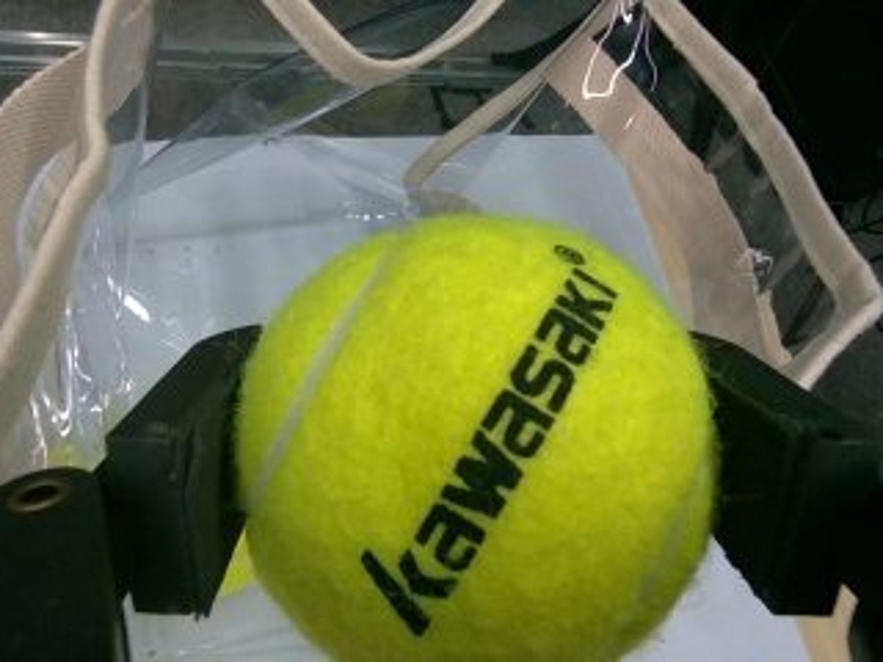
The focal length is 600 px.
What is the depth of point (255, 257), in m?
0.333
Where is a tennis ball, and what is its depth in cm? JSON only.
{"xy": [478, 434], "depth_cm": 6.3}
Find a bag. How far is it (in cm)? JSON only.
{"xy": [86, 318], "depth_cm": 29.4}
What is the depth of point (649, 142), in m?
0.262
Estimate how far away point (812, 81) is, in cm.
126.3
